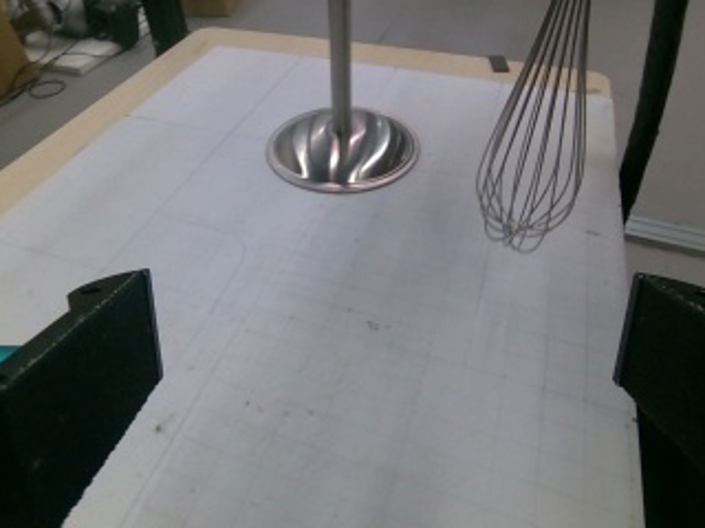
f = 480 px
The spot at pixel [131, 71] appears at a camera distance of 197.1cm.
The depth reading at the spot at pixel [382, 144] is 46.0cm.
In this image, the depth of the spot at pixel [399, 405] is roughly 28.6cm.
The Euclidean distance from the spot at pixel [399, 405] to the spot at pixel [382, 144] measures 26.6cm.
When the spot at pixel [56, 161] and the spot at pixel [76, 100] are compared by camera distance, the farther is the spot at pixel [76, 100].
